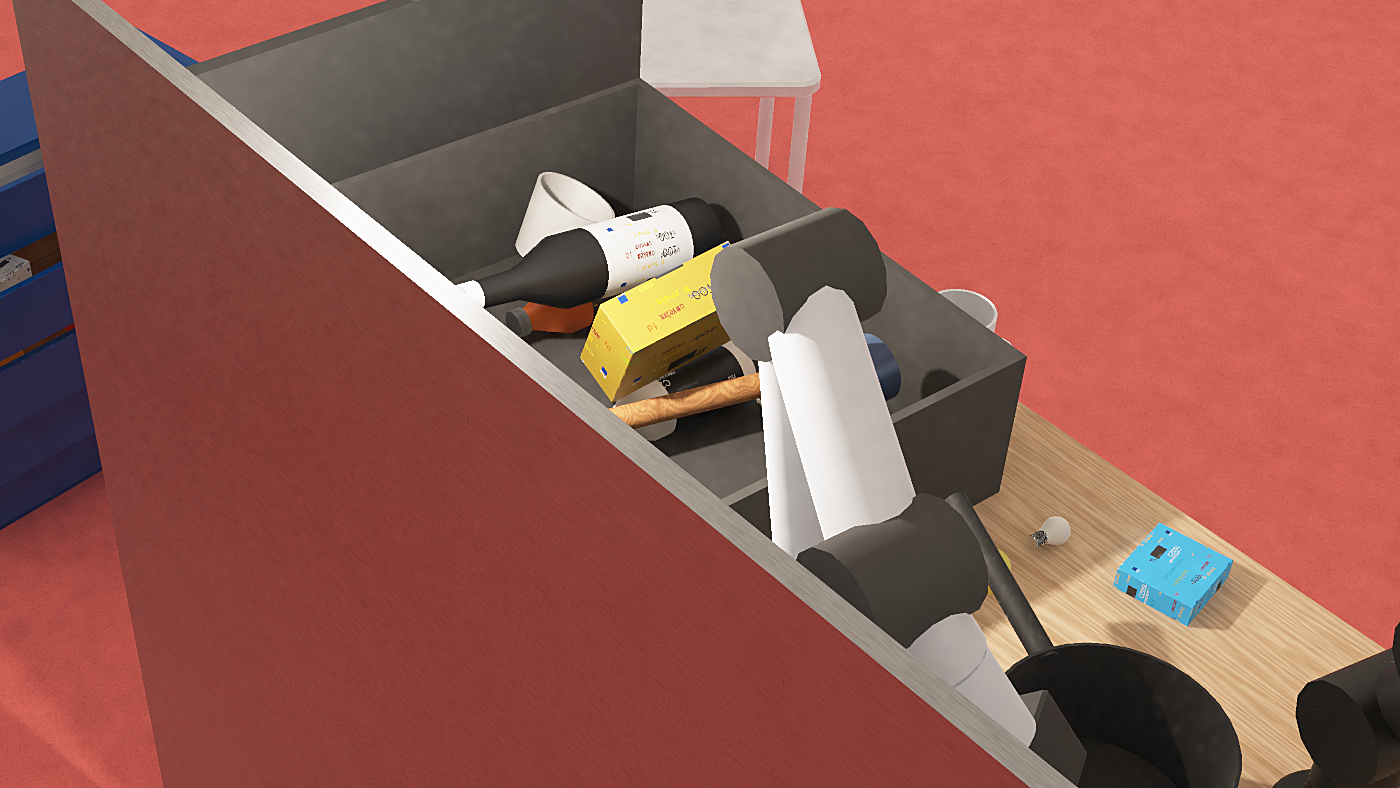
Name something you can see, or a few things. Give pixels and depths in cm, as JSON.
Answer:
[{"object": "box", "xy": [1173, 574], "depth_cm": 177.7}, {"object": "bulb", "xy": [1050, 533], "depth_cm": 181.7}]

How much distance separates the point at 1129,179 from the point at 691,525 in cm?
295.9

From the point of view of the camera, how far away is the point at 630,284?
196.2 centimetres

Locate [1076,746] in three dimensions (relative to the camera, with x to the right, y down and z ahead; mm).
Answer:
(257, 241, 1316)

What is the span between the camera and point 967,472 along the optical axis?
1828mm

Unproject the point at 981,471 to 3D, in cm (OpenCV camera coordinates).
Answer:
(27.0, 7.4, 184.4)

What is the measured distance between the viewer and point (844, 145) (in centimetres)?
399.8

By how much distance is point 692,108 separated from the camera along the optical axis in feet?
13.381

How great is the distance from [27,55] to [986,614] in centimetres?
101.0

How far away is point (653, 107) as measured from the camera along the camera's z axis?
211.5cm

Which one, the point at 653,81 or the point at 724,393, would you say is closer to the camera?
the point at 724,393

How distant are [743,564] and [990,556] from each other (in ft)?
1.718

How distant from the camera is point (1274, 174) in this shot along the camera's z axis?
400.1cm

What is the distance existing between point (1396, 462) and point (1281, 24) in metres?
1.565

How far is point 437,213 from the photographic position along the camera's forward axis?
203.8 centimetres

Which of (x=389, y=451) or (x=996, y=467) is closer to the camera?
(x=389, y=451)

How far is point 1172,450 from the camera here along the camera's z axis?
10.821 ft
